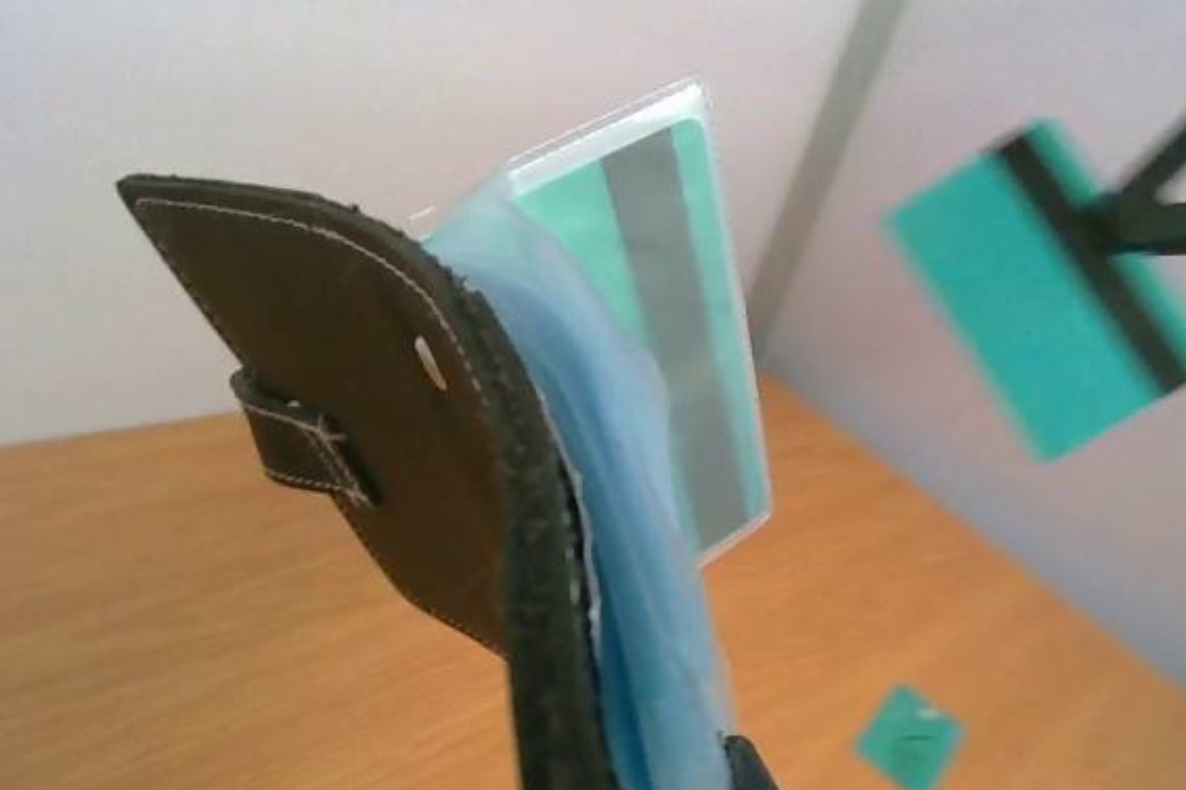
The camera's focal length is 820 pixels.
**Question:** Grasp planning: width of the teal card located at (910, 740)? Round it.
**Answer:** 5 cm

**Question:** Estimate depth: the teal card located at (910, 740). Round it.
**Answer:** 54 cm

